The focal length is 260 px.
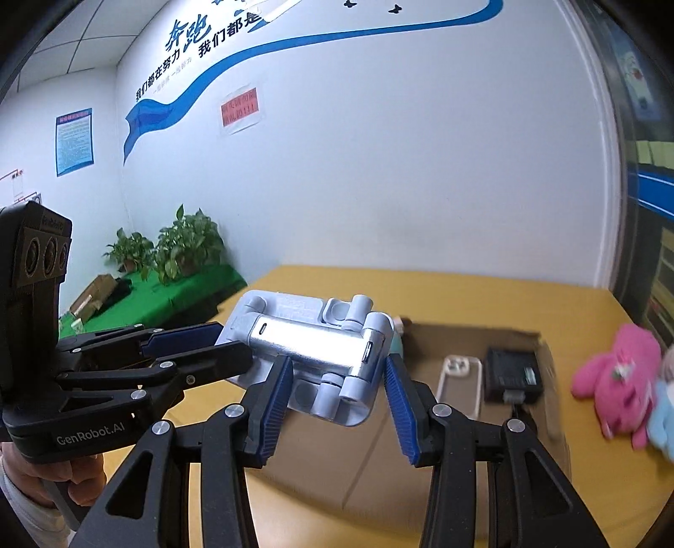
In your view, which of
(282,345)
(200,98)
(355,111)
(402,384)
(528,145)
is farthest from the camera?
(200,98)

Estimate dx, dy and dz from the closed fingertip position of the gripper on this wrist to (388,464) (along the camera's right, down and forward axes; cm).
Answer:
(6.9, 20.2, 17.1)

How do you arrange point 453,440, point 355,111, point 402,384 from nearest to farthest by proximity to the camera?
1. point 453,440
2. point 402,384
3. point 355,111

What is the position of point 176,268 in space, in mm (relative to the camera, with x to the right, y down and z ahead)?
(-733, -111, 1008)

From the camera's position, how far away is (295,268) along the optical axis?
42.58 inches

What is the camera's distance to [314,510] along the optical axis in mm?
252

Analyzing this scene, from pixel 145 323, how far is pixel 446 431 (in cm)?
116.3

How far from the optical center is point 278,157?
2.960 ft

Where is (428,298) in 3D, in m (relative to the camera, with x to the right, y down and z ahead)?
(0.259, 0.014, 0.718)

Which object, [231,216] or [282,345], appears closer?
[282,345]

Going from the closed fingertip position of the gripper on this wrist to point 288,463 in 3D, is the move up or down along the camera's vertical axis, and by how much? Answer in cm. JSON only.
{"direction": "down", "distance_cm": 21.5}

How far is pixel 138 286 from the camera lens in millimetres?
1269

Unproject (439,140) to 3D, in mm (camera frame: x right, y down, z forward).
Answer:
(309, -468, 649)

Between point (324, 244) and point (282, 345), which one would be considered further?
point (324, 244)

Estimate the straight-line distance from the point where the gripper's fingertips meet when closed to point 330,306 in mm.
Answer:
31

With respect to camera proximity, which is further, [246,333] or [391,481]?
[391,481]

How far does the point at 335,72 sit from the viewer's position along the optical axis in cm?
65.2

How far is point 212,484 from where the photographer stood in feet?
0.144

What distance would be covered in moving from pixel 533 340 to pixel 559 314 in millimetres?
291

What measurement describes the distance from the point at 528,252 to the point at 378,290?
52.8 centimetres

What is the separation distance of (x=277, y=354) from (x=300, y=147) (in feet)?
3.042

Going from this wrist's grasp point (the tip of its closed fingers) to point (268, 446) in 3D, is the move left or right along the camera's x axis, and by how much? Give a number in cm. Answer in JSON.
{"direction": "left", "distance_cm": 2.3}

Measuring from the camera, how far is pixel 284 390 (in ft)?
0.326

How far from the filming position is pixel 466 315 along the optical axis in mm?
612

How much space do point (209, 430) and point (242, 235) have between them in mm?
1236

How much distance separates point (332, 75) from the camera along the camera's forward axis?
0.661 m
